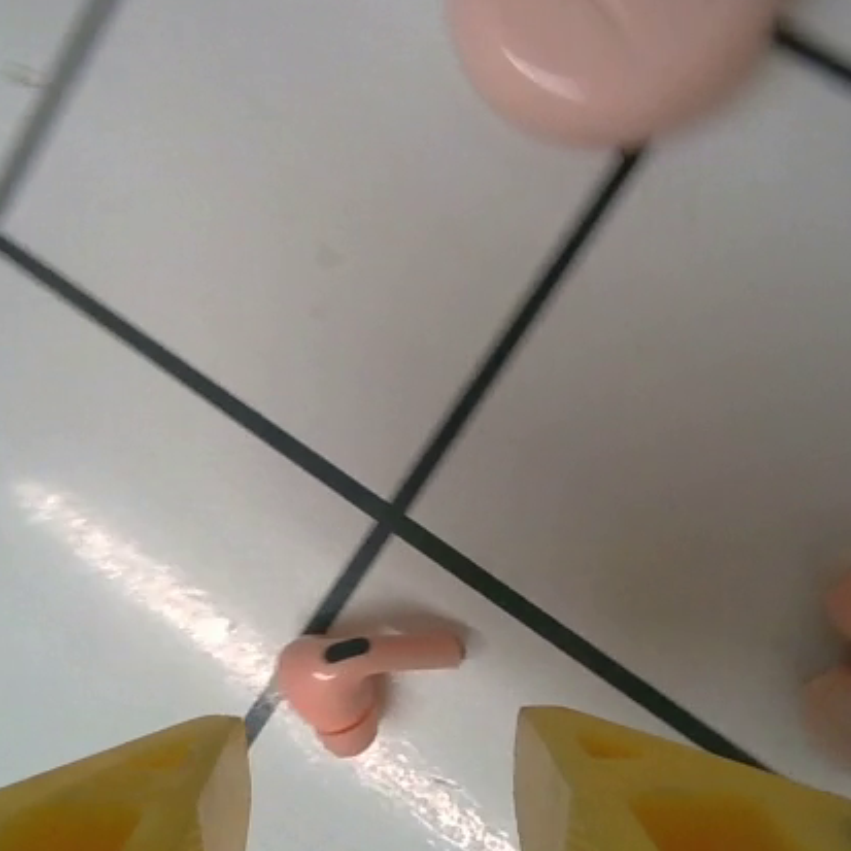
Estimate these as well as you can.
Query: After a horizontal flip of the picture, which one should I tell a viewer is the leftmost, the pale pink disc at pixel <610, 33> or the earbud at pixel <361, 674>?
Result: the pale pink disc
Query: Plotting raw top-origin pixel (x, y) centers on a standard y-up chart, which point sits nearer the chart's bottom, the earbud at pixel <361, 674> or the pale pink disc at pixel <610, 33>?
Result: the pale pink disc
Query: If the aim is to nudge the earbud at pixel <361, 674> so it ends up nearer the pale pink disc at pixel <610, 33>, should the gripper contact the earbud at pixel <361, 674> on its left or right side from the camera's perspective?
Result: left
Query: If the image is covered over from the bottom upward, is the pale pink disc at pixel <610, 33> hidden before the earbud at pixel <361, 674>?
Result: no
